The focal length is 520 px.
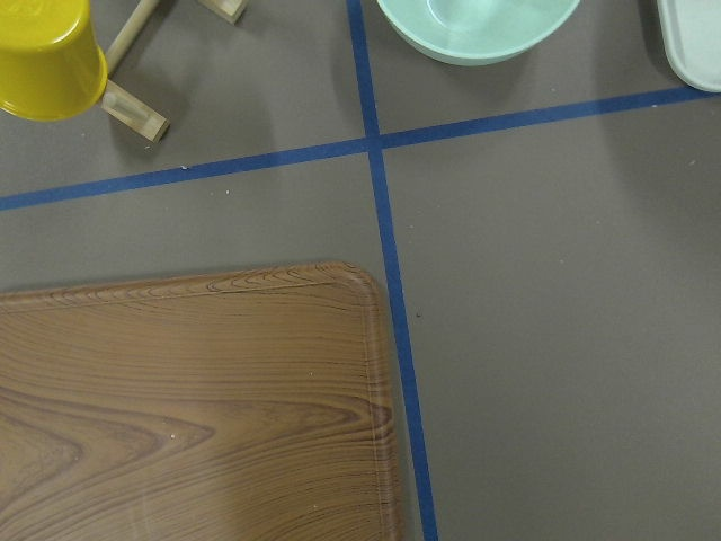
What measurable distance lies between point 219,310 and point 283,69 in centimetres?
17.5

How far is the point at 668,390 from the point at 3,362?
1.515ft

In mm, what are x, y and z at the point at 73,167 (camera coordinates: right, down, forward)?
(-209, -77, 380)

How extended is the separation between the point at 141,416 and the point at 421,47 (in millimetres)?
305

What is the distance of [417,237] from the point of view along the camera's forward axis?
364mm

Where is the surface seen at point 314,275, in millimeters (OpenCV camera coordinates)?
(-31, 2, 356)

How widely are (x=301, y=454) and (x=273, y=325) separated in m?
0.090

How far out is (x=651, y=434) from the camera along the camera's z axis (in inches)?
13.87

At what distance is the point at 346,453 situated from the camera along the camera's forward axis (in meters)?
0.354

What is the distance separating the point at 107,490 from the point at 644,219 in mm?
415

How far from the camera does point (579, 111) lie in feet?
1.166

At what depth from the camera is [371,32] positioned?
36.4 cm

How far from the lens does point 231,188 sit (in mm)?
372

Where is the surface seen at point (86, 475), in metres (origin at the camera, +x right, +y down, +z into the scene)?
(-0.193, 0.142, 0.366)

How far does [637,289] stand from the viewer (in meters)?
0.354

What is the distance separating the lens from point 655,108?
35.2 cm

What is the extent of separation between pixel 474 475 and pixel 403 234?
17.4 centimetres

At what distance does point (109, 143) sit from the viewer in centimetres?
37.8
